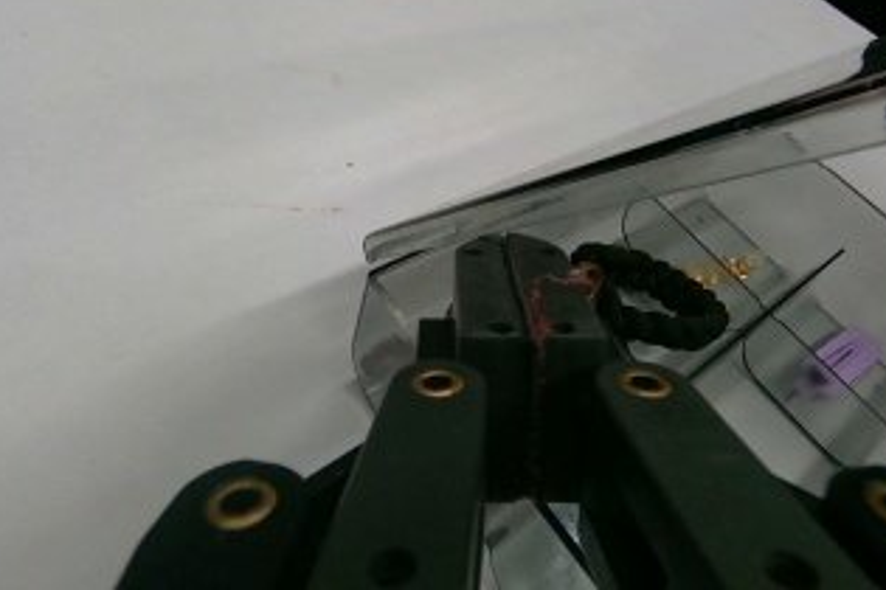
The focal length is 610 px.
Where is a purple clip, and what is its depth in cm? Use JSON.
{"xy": [848, 352], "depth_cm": 23.3}
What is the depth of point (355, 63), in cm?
25.9
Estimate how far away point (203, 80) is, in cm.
22.7
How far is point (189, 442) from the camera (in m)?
0.150
